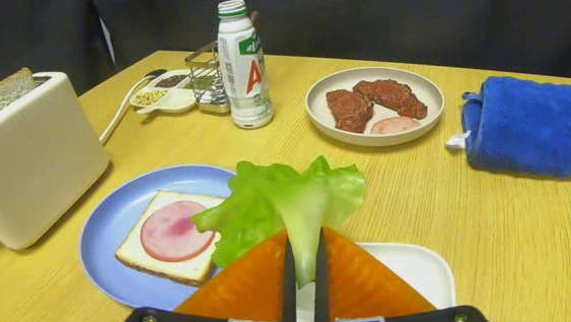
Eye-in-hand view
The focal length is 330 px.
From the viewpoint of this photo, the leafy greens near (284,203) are 0.168m away.
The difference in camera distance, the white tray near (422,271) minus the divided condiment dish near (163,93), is -0.346m.
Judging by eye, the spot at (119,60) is 1.041m from the camera.
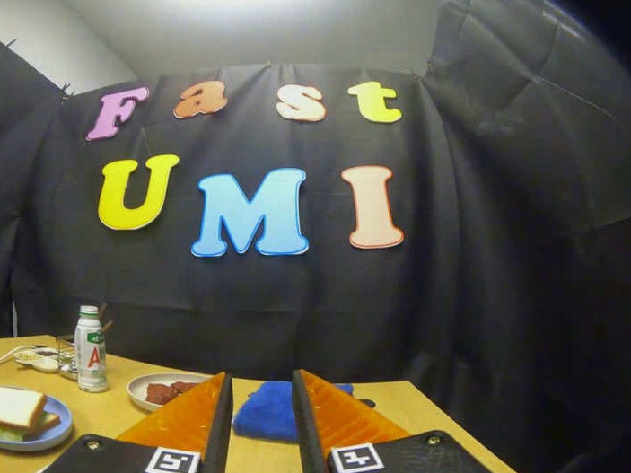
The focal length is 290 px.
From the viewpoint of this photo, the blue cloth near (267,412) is 0.352m away.
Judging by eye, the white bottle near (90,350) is 0.392m from the camera.
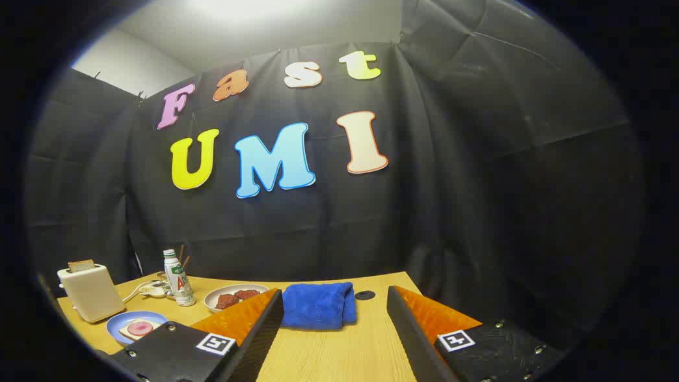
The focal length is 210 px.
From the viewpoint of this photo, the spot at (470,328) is 0.063m away.
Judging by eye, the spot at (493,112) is 0.534m from the camera.
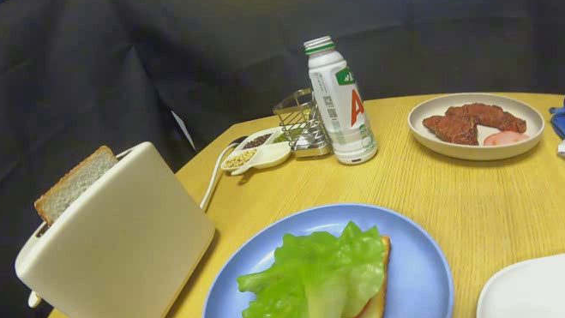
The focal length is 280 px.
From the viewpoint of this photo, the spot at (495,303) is 0.130m away.
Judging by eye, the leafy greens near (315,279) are 0.153m from the camera.
